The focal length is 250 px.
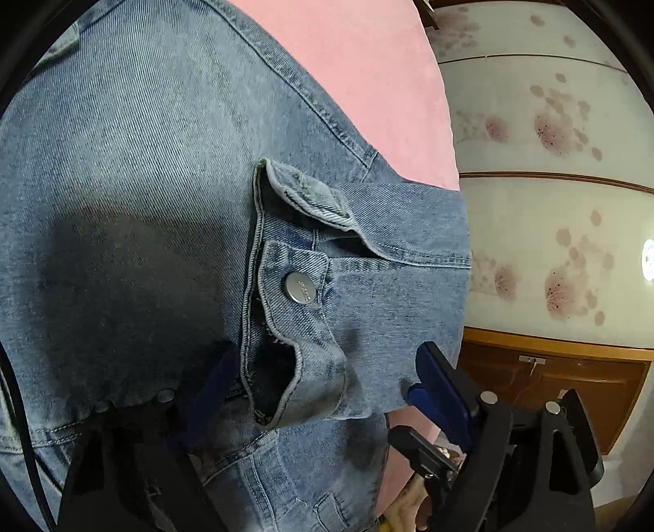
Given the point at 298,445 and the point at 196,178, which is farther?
the point at 298,445

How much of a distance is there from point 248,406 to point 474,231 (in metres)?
1.195

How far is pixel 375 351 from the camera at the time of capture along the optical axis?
0.551ft

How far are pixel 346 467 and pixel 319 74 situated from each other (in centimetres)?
32.2

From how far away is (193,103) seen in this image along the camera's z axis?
84mm

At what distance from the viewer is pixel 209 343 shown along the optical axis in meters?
0.100

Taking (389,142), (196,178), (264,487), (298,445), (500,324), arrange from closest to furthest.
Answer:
(196,178) → (264,487) → (298,445) → (389,142) → (500,324)

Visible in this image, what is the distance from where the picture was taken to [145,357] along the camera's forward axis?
79 mm

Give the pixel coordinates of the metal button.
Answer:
[299, 287]

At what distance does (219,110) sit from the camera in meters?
0.095

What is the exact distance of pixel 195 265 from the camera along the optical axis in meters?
0.095

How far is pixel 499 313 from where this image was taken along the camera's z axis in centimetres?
96.0

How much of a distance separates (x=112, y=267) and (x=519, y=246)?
1.243 meters

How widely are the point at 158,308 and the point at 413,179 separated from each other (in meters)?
0.276

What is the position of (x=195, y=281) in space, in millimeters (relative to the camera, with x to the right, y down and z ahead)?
(-54, 2, 95)

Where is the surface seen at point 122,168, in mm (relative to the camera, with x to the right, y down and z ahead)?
(-80, -43, 68)

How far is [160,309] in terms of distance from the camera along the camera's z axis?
84 millimetres

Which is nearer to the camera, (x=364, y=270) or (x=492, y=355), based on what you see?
(x=364, y=270)
